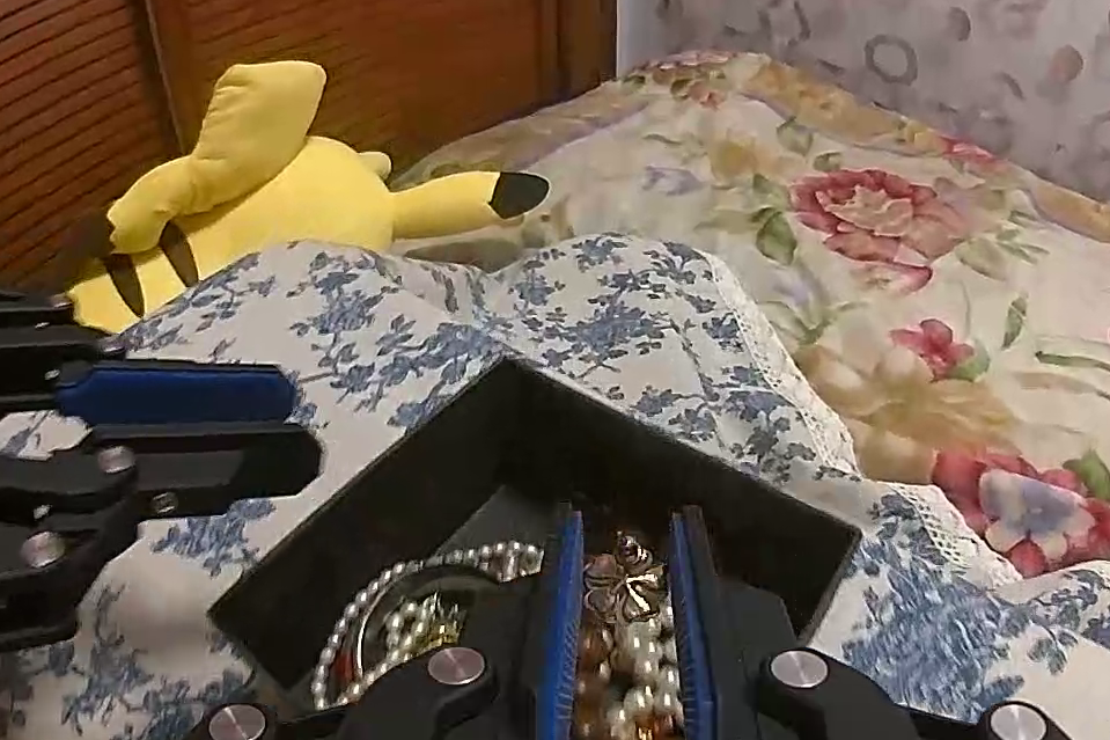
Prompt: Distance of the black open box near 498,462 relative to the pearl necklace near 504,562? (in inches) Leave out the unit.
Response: 1.7

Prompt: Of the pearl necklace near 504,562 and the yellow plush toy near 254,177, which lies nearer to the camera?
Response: pearl necklace

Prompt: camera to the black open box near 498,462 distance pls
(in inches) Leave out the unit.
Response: 9.7

